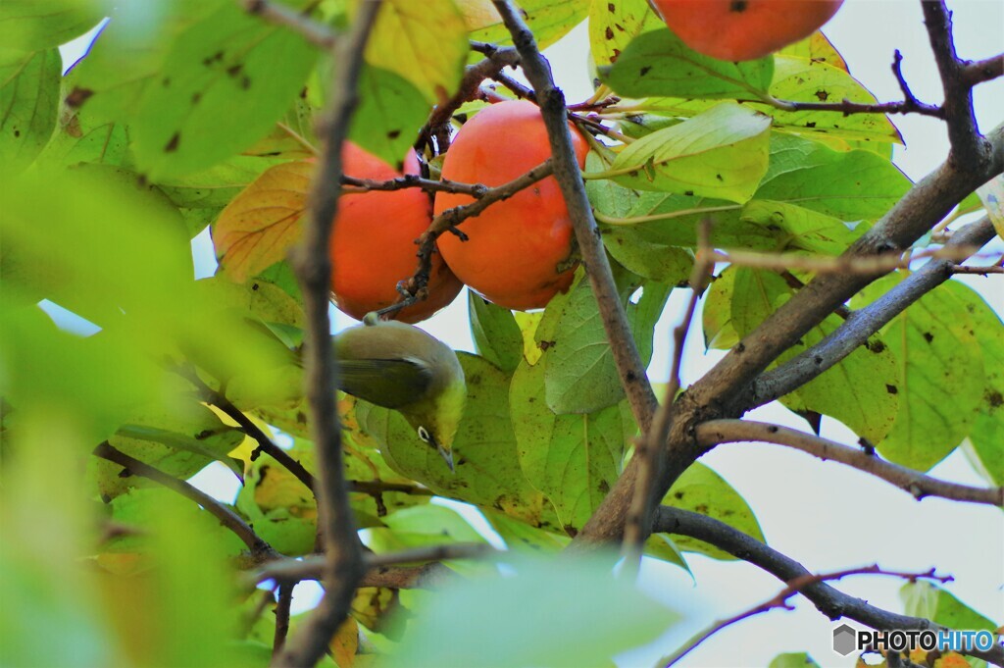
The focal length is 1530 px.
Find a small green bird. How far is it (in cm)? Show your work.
Location: (405, 378)
Opposite edges: (346, 330), (459, 422)
Size in pixels = sqrt((459 - 346)^2 + (422 - 330)^2) = 146 px
Physical size ≈ 5.8 cm
Distance = focal length * physical size / size in pixels = 1530 * 5.8 / 146 = 60.8 cm
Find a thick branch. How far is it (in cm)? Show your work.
Location: (864, 323)
Opposite edges: (745, 407), (992, 226)
Size in pixels = sqrt((992 - 745)^2 + (407 - 226)^2) = 306 px
Physical size ≈ 12.5 cm
Distance = focal length * physical size / size in pixels = 1530 * 12.5 / 306 = 62.5 cm
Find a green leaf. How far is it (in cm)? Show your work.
Location: (929, 374)
Opposite edges: (904, 276), (933, 464)
Size in pixels = sqrt((933 - 904)^2 + (464 - 276)^2) = 190 px
Physical size ≈ 9.0 cm
Distance = focal length * physical size / size in pixels = 1530 * 9.0 / 190 = 72.5 cm
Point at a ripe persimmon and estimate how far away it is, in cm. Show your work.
Location: (514, 223)
Opposite edges: (500, 102), (518, 307)
Size in pixels = sqrt((518 - 500)^2 + (307 - 102)^2) = 206 px
Physical size ≈ 8.7 cm
Distance = focal length * physical size / size in pixels = 1530 * 8.7 / 206 = 64.6 cm
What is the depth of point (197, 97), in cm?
49.8
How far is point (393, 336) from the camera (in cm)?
60.3
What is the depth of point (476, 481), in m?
0.74
